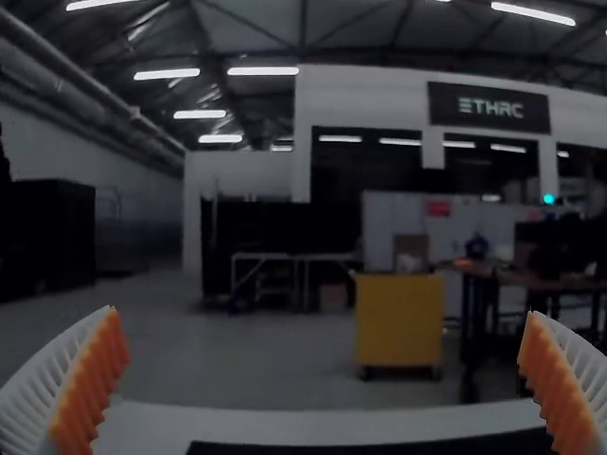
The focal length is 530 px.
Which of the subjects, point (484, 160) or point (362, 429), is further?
point (484, 160)

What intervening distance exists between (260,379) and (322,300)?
327.7cm

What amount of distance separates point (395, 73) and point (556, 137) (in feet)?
8.516

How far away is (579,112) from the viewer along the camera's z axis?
7029 millimetres

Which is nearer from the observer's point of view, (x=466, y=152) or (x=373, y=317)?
(x=373, y=317)

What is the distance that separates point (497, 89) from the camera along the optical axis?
713.5 centimetres

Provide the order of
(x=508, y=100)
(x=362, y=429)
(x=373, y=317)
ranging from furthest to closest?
(x=508, y=100) > (x=373, y=317) > (x=362, y=429)

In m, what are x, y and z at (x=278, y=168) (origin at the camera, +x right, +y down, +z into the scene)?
(-0.813, -1.146, 8.674)

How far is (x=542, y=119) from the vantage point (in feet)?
23.202

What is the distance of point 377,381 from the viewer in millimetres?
4271

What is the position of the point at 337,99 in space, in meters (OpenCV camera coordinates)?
(0.143, -1.971, 7.282)

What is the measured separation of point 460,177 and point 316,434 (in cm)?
675.4

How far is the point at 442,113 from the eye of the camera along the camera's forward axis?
7.181 meters

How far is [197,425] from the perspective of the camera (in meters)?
1.049

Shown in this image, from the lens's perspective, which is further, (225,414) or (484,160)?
(484,160)

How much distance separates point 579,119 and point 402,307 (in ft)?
16.052

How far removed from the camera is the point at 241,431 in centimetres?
102.4

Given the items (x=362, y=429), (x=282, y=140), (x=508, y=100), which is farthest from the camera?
(x=282, y=140)

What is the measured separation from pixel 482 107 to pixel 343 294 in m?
3.400

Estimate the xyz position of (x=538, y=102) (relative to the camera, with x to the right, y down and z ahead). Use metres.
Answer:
(3.181, -2.023, 7.082)

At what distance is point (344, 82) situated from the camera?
728.3 centimetres

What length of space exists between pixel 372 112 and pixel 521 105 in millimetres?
2259

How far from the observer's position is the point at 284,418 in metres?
1.126
